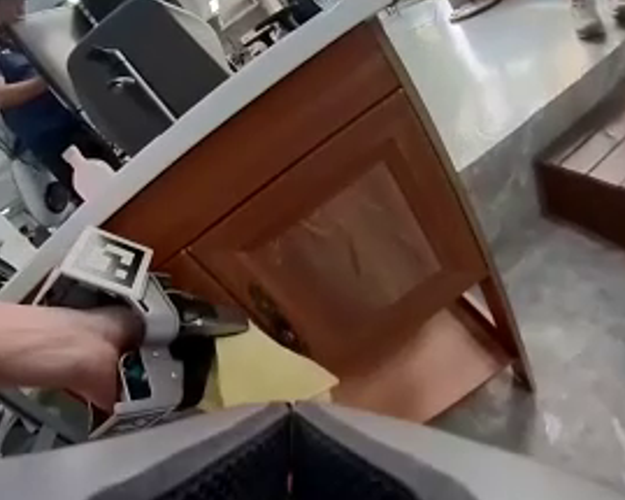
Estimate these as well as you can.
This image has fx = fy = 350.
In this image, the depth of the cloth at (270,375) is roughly 35 centimetres.
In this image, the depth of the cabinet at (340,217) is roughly 37 centimetres.
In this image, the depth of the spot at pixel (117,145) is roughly 92 centimetres.
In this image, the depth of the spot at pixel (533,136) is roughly 82 centimetres.
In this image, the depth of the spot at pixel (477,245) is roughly 43 centimetres.
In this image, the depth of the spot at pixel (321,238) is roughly 38 centimetres.
